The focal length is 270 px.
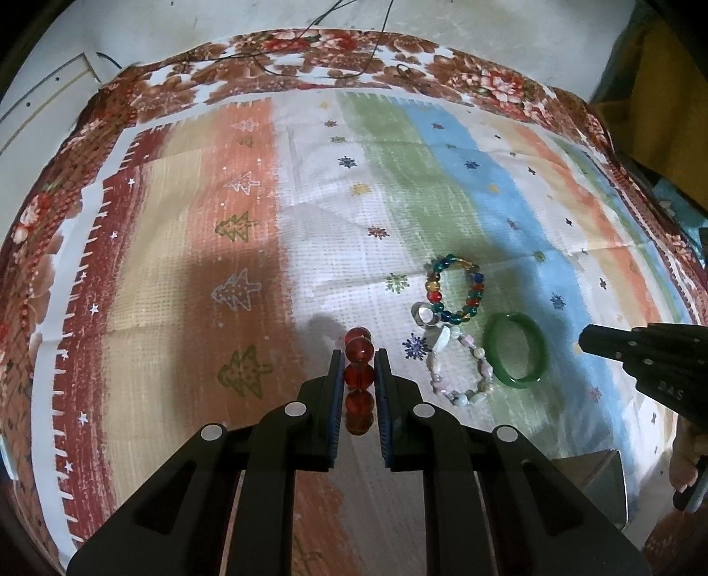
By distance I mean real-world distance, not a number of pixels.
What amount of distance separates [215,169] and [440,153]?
1.011 feet

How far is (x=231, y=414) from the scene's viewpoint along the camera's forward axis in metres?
0.159

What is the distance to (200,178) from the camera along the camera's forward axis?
0.260 m

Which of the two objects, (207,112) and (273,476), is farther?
(207,112)

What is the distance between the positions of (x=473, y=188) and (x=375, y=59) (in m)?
0.542

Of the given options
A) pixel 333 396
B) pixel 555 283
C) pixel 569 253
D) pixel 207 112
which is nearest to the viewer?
pixel 333 396

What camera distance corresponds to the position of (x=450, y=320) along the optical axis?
22.1 cm

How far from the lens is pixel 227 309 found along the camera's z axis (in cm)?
19.6

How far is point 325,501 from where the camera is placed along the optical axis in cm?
13.8

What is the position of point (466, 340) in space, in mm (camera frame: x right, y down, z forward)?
(90, 39, 211)

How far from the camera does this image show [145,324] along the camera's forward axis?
17.7 centimetres

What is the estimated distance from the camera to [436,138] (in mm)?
376

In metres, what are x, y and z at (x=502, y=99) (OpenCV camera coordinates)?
(0.449, -0.599, 0.596)

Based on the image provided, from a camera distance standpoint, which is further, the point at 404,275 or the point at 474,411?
the point at 404,275

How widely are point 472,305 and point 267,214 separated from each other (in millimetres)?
211

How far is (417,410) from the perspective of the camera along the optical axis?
74mm

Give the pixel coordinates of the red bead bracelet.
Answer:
[357,381]

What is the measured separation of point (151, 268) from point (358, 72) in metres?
0.610
